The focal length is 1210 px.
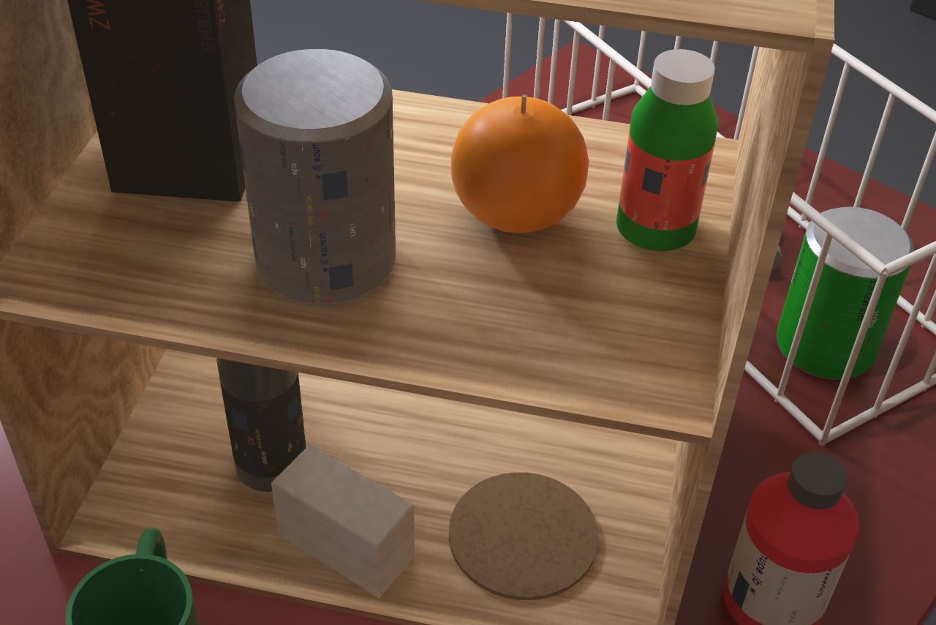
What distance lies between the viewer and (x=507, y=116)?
62.5 cm

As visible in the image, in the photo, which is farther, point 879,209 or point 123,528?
point 879,209

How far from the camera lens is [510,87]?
1152mm

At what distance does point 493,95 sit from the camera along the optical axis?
3.745 ft

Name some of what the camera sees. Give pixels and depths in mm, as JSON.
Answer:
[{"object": "bottle", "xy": [669, 154], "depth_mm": 611}]

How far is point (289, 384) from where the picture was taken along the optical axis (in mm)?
742

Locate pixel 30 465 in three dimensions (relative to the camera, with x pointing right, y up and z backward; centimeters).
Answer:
(-25.6, -9.0, -70.7)

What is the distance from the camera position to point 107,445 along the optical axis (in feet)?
2.660

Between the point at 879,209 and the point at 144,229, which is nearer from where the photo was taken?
the point at 144,229

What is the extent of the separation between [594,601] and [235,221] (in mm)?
318

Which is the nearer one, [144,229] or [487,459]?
[144,229]

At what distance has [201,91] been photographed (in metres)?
0.625

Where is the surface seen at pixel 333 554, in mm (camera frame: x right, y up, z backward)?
(-82, -148, -742)

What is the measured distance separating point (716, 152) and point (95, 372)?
41.3 centimetres

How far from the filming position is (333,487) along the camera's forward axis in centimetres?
73.2

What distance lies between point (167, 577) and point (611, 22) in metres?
0.418

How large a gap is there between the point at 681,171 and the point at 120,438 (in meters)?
0.435

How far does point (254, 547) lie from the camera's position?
0.766 metres
